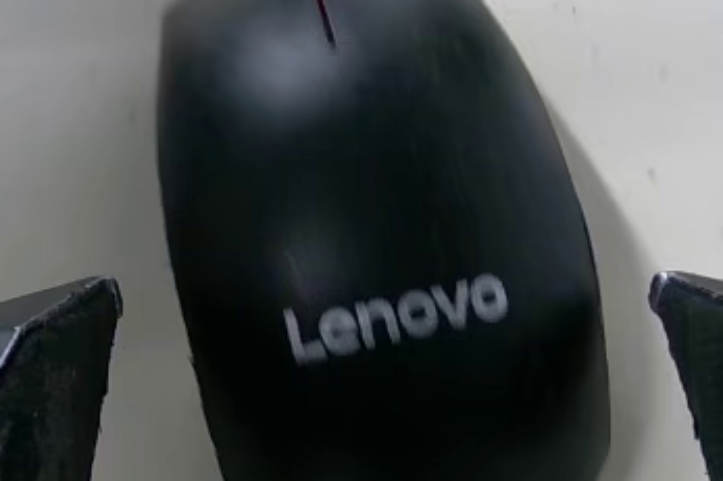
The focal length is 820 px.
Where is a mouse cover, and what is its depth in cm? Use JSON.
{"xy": [371, 275], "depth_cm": 10.3}
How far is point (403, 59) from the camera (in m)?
0.128
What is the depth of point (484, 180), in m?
0.114
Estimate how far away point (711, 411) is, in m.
0.090
